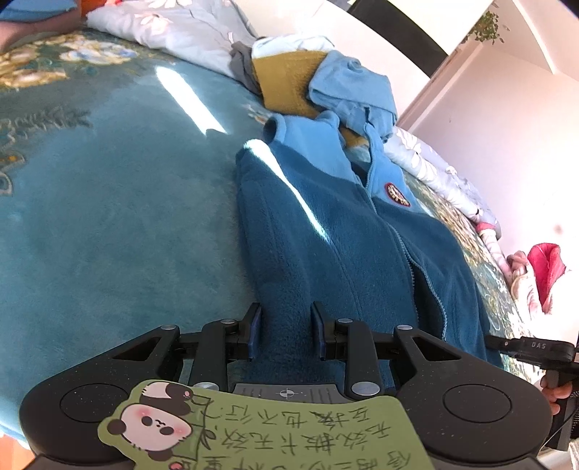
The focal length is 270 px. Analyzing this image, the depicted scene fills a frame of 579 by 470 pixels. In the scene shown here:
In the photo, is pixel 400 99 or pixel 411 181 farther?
pixel 400 99

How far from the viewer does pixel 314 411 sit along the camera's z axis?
51 mm

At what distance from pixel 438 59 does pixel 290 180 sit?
2.218m

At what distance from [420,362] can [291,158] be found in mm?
285

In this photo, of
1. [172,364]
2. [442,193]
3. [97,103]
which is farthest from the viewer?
[442,193]

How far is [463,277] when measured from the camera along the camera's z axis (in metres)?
0.310

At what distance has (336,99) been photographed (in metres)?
0.475

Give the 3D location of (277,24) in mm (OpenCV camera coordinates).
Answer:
(-61, -1479, 1340)

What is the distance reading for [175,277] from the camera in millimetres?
160

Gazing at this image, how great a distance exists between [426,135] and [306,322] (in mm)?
3753

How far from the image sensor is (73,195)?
0.148 metres

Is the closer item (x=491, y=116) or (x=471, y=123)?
(x=491, y=116)

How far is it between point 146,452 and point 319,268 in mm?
162

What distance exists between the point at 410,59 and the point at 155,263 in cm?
224.5

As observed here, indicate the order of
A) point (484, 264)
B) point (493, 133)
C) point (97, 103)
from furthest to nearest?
point (493, 133) → point (484, 264) → point (97, 103)

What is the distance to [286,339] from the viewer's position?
0.411 ft

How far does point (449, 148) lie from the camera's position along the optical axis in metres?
2.618

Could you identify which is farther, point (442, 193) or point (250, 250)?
point (442, 193)

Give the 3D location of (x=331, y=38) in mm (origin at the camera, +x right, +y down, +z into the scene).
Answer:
(306, -1442, 1443)

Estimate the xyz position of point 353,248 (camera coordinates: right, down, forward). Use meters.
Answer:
(0.061, 0.001, 0.245)

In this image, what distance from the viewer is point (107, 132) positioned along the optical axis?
211 millimetres

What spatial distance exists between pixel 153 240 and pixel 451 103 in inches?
152.04

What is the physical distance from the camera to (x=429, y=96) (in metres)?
2.988
